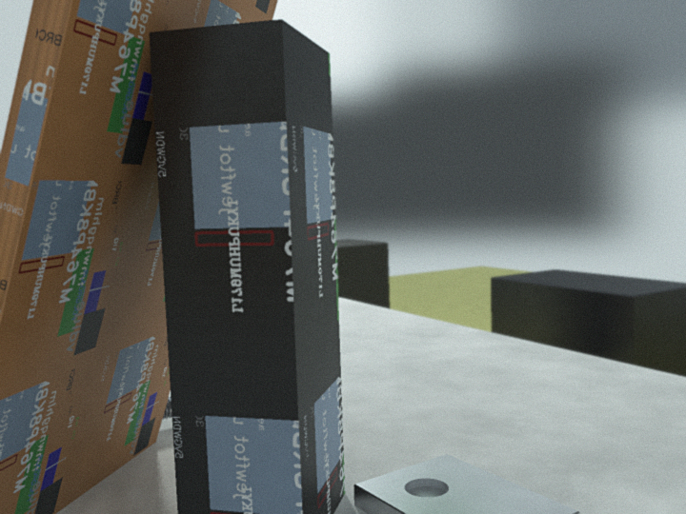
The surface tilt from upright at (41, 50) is 0 degrees.
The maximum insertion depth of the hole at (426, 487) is 3 mm.
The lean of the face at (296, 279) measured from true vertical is 0 degrees.
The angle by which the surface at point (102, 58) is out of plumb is 20 degrees.
